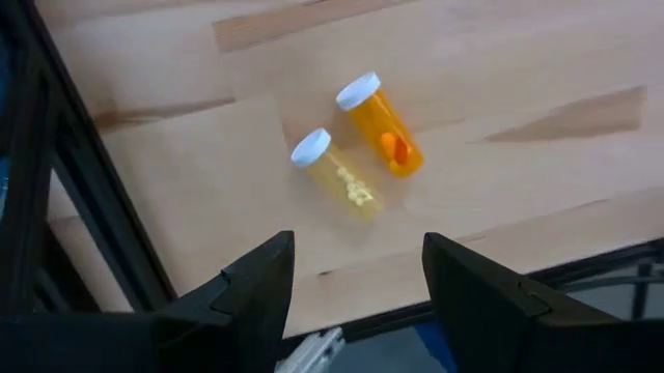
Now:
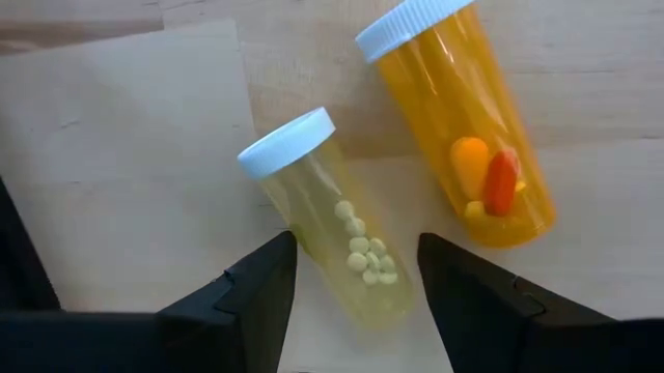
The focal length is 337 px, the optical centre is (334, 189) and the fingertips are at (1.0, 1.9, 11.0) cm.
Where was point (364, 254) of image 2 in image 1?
[354, 191]
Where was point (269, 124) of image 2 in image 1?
[293, 138]
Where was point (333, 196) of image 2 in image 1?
[335, 167]
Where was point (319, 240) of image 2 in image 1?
[332, 188]
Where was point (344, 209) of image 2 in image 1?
[342, 171]
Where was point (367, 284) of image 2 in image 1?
[356, 204]
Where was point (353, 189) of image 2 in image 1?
[342, 163]
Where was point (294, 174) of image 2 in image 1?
[319, 161]
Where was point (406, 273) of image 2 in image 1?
[375, 194]
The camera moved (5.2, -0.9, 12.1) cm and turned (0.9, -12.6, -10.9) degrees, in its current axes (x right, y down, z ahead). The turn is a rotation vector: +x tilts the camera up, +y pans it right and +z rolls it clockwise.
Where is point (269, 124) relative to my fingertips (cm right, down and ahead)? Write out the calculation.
In image 1: (293, 138)
Lens distortion: small
Corrected for the turn = (293, 138) rotated by (-0.9, 12.6, 10.9) degrees = (377, 144)
Parallax in x = 377 - 269 = 108 px
Pixels from centre = 377 - 334 = 43 px
Depth = (focal length * move right - pixels from centre * move ahead) / parallax = (337 * 5.2 - 43 * 12.1) / 108 = (1752.4 - 520.3) / 108 = 1232.1 / 108 = 11.4 cm
Right of the camera = (x - centre x) * depth / focal length = (269 - 334) * 11.4 / 337 = -2.2 cm
Down from the camera = (y - centre y) * depth / focal length = (124 - 189) * 11.4 / 337 = -2.2 cm
Offset = (right, down, depth) - fingertips = (-2.2, -2.2, 11.4) - (1.0, 1.9, 11.0) = (-3.2, -4.1, 0.4) cm
Between the fingers? no
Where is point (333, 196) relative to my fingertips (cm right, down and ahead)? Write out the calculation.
In image 1: (335, 167)
Lens distortion: small
Corrected for the turn = (335, 167) rotated by (-0.9, 12.6, 10.9) degrees = (414, 180)
Parallax in x = 414 - 333 = 81 px
Pixels from centre = 414 - 334 = 80 px
Depth = (focal length * move right - pixels from centre * move ahead) / parallax = (337 * 5.2 - 80 * 12.1) / 81 = (1752.4 - 968) / 81 = 784.4 / 81 = 9.7 cm
Right of the camera = (x - centre x) * depth / focal length = (333 - 334) * 9.7 / 337 = 0.0 cm
Down from the camera = (y - centre y) * depth / focal length = (196 - 189) * 9.7 / 337 = 0.2 cm
Offset = (right, down, depth) - fingertips = (0.0, 0.2, 9.7) - (1.0, 1.9, 11.0) = (-1.0, -1.7, -1.3) cm
Between the fingers? no
